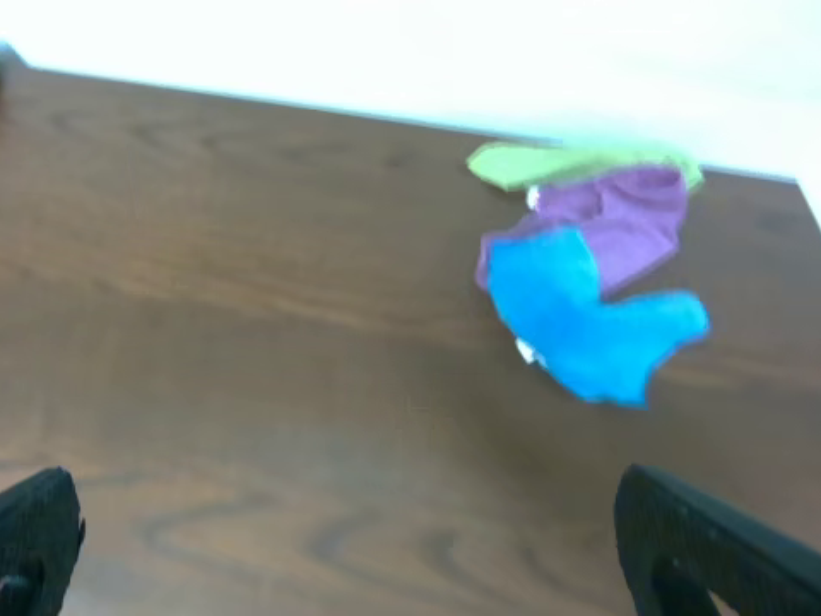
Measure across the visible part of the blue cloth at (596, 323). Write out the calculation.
Physical size ≈ 19.1 cm
Edge pixels: (490, 264), (665, 362)
Size in the image = √((665 - 490)² + (362 - 264)²) = 201 px
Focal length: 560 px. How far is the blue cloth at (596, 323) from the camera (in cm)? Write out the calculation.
Distance = focal length × physical size / size in the image = 560 × 19.1 / 201 = 53.2 cm
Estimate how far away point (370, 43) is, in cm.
70.1
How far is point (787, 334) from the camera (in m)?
0.597
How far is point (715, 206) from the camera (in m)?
0.703
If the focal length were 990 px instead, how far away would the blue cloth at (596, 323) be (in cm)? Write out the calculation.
Distance = focal length × physical size / size in the image = 990 × 19.1 / 201 = 94.1 cm
